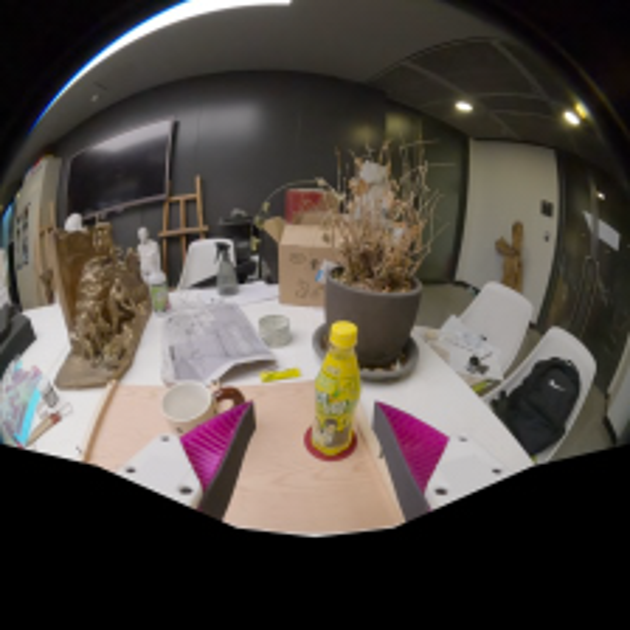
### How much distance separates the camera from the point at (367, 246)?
Its depth is about 50.3 centimeters.

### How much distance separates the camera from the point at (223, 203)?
Its depth is about 212.9 centimeters.

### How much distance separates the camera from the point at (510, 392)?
Its depth is about 72.1 centimeters.

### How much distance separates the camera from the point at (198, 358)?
Its depth is about 55.1 centimeters.

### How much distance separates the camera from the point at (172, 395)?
Its depth is about 32.2 centimeters.

